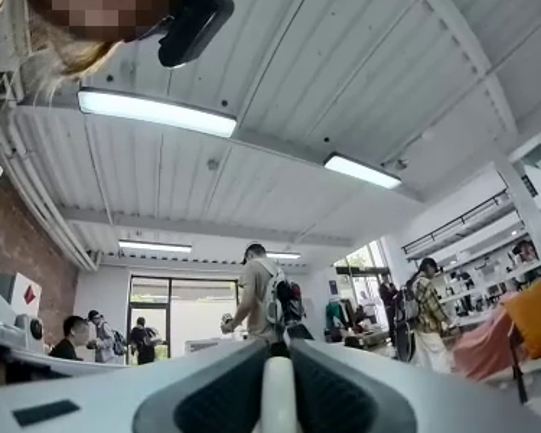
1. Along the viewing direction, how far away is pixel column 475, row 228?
263.0 cm
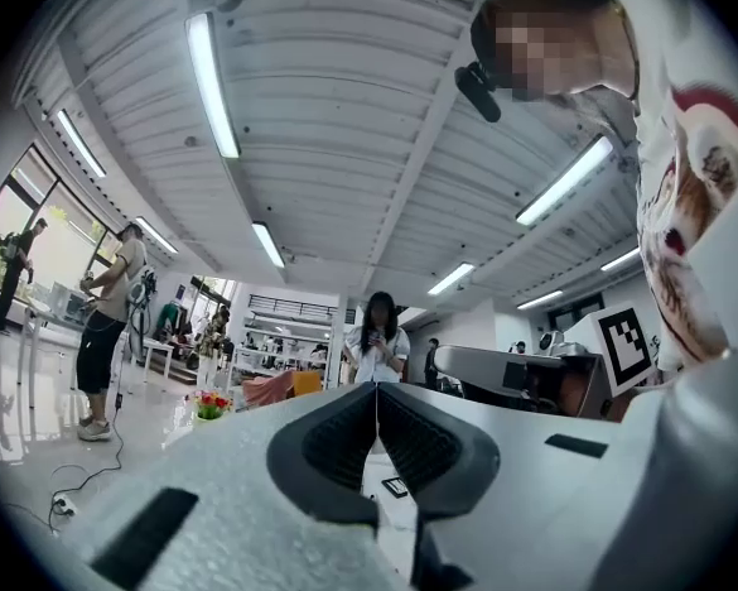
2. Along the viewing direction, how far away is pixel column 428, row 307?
515.2 cm
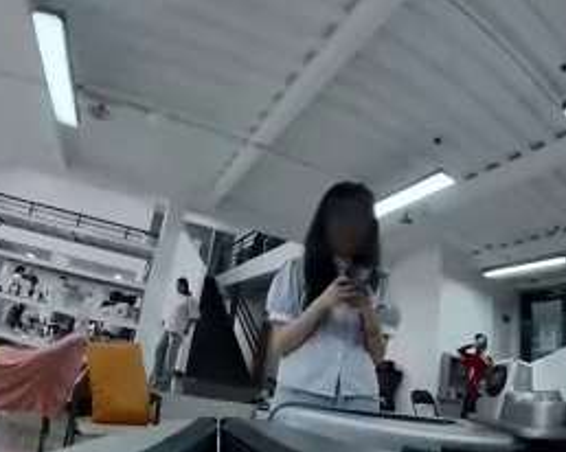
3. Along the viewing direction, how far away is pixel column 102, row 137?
327.7 cm
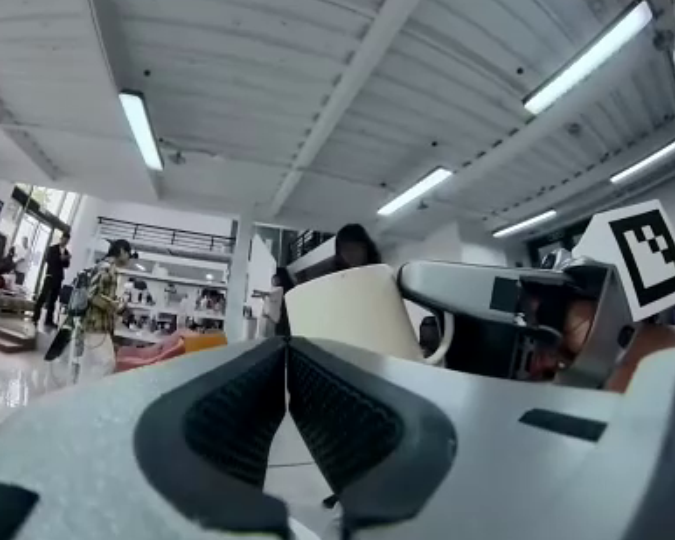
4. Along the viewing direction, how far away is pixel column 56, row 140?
199.4 cm
